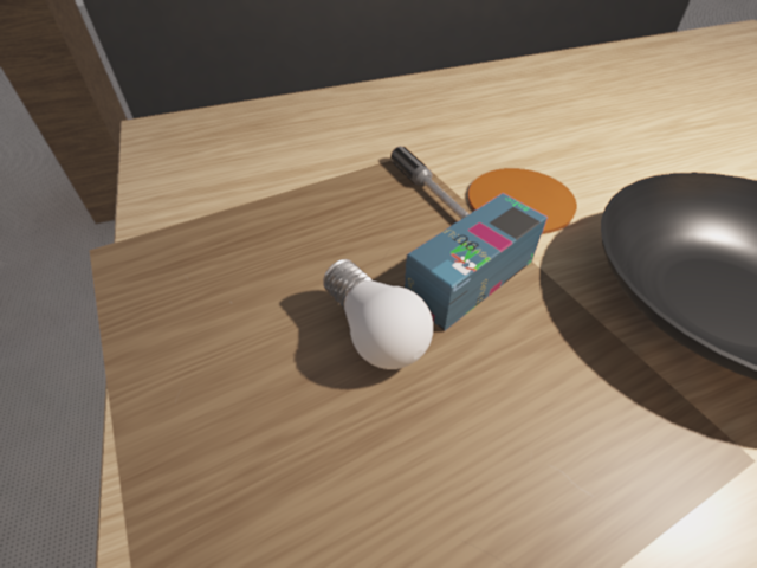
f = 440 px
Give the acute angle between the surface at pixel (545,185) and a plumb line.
Approximately 90 degrees.

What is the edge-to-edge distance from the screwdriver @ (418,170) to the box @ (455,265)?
Approximately 14 millimetres.

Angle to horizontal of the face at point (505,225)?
Approximately 0 degrees.

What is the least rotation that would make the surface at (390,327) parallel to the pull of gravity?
Approximately 53 degrees.

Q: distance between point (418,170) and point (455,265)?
Approximately 150 millimetres.

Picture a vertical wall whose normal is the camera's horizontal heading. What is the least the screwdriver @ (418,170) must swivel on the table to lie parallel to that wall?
Approximately 62 degrees.

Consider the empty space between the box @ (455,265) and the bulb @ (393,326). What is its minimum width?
Approximately 12 millimetres.

